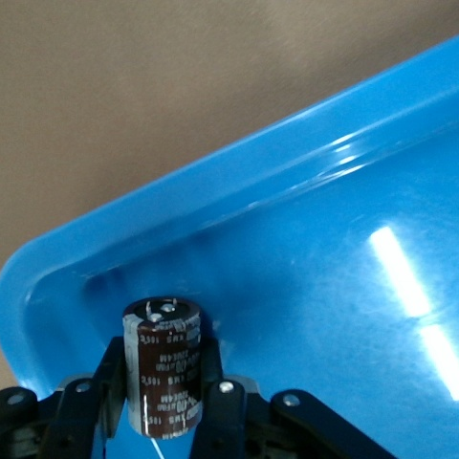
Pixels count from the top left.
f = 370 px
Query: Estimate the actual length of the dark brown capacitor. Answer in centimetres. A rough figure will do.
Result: 5 cm
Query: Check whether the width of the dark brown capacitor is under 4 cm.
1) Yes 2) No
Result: 1)
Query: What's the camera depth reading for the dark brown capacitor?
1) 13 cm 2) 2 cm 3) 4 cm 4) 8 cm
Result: 1)
